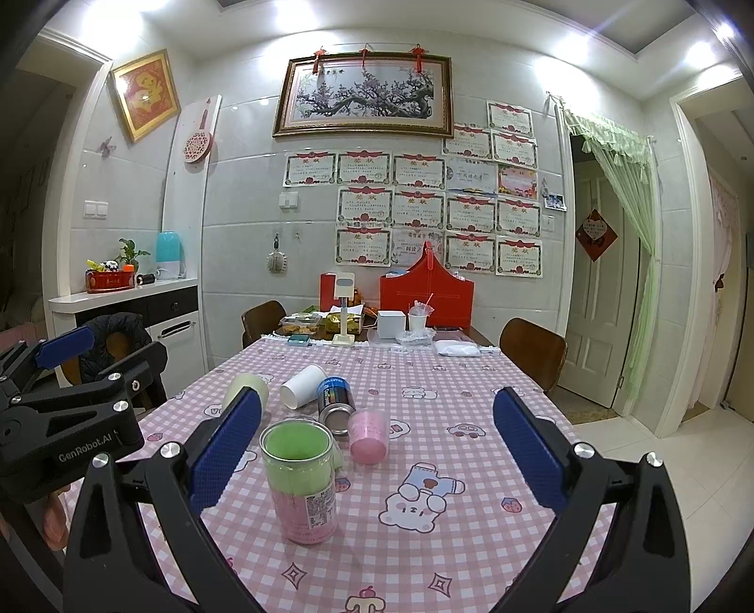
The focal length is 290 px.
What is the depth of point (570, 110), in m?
1.172
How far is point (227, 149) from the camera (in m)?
1.368
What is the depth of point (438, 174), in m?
1.345
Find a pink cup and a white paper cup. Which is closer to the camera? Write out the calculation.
Pink cup: pixel (370, 424), depth ~ 40.5 cm
White paper cup: pixel (299, 390), depth ~ 52.4 cm
Compare the depths: 40.5 < 52.4
Answer: pink cup
